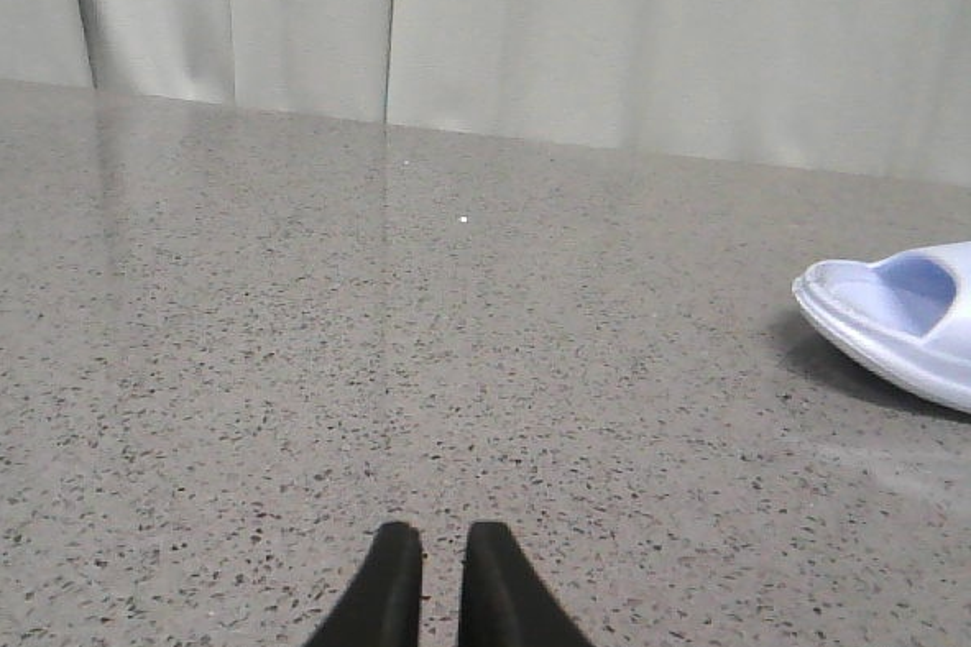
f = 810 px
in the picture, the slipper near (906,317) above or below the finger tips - above
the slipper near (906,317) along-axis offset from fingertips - 20 centimeters
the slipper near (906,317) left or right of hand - right
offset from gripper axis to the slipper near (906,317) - right 18 centimeters, down 3 centimeters
